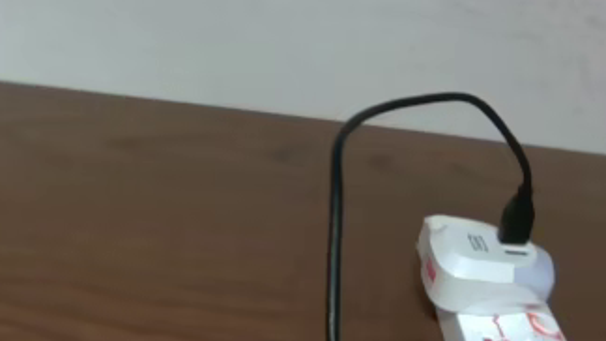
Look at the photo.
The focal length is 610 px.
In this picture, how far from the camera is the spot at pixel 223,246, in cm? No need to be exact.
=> 42 cm.
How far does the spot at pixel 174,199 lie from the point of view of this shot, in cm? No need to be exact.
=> 46 cm.
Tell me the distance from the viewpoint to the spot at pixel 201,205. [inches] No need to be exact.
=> 18 in.
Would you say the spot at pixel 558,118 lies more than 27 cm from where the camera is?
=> Yes.
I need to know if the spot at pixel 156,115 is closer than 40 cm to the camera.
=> No.
